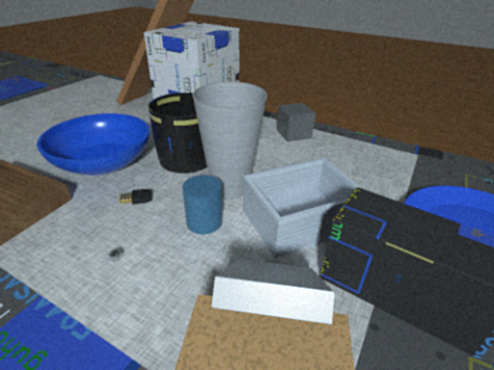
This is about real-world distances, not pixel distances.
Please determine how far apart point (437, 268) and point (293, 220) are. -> Approx. 105 millimetres.
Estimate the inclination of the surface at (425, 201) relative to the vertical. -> Approx. 65 degrees.
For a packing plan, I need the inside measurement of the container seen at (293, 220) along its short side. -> Approx. 62 millimetres.
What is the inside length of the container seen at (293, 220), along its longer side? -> Approx. 84 millimetres.
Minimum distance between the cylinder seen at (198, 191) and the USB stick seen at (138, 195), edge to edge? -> Approx. 48 millimetres.
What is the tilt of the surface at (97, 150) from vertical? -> Approx. 90 degrees.
